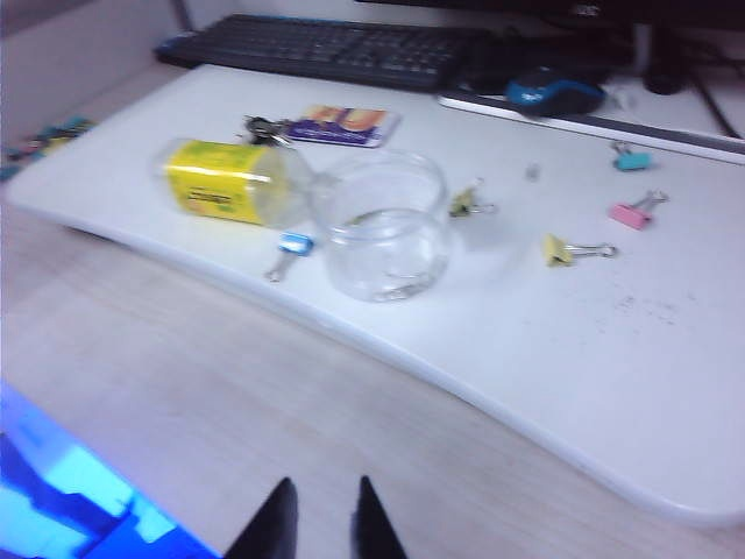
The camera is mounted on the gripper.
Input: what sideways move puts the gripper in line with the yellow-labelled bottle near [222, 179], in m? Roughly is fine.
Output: 0.13 m to the left
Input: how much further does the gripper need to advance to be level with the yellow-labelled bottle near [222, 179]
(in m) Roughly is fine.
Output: 0.35 m
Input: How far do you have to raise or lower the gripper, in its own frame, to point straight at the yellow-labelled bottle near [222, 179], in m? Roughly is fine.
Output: 0.08 m down
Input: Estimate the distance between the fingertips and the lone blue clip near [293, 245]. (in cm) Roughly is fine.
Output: 35 cm
